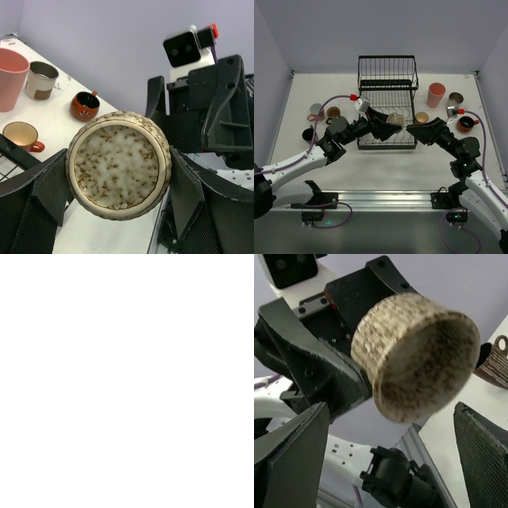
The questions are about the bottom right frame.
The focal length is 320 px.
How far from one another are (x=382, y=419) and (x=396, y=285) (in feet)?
2.15

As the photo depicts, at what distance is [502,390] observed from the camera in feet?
2.04

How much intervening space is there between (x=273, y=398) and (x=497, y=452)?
1.170 feet

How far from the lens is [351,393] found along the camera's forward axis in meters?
0.17

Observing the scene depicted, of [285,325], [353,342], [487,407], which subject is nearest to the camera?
[353,342]

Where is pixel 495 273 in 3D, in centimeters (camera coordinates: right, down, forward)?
(29.9, -28.0, 79.9)

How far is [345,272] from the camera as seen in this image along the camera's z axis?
0.76 metres

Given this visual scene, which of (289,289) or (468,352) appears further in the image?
(289,289)

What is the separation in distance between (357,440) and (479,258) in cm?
57.7

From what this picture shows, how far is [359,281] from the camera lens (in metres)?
0.26

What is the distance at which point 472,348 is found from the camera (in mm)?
178

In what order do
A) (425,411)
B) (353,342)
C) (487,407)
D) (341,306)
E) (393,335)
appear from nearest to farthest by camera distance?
(393,335), (353,342), (425,411), (341,306), (487,407)

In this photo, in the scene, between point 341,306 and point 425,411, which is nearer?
point 425,411

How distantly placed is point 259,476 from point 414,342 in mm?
134

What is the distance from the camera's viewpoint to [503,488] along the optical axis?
8.4 cm

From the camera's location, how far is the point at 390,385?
19.1cm

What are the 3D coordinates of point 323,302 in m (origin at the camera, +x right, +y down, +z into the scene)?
(-0.047, -0.064, 0.259)

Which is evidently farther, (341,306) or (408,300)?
(341,306)

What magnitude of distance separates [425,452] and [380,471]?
227 millimetres

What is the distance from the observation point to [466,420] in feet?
0.41

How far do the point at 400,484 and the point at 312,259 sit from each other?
16.33 inches

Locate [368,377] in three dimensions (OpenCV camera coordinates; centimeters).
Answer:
(-0.6, -0.2, 15.9)

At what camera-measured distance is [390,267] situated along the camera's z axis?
0.25 meters
